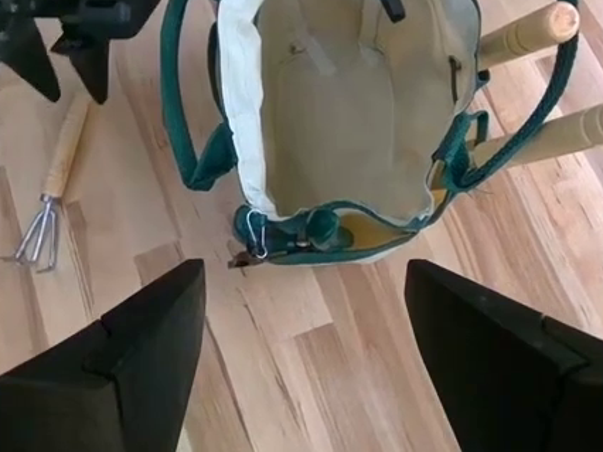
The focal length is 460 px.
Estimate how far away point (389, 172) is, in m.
0.36
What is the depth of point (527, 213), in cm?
34.2
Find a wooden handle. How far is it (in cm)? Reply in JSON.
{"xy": [547, 27], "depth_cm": 19.0}
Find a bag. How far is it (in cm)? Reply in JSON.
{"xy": [348, 81], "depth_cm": 37.7}
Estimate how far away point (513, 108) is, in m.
0.36
